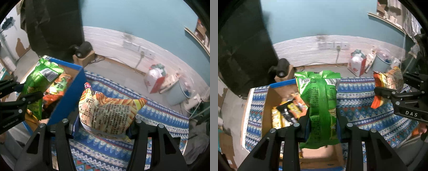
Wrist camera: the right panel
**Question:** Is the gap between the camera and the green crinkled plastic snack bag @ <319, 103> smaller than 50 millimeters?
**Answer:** No

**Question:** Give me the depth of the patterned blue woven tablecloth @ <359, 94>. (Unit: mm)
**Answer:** Approx. 355 millimeters

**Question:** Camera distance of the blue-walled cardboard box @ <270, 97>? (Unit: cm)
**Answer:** Approx. 27.4 centimeters

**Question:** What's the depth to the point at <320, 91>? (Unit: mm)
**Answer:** Approx. 106 millimeters

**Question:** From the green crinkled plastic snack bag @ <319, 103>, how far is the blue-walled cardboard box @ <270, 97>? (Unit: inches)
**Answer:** Approx. 10.6 inches

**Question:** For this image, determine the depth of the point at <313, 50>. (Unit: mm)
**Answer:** Approx. 824 millimeters

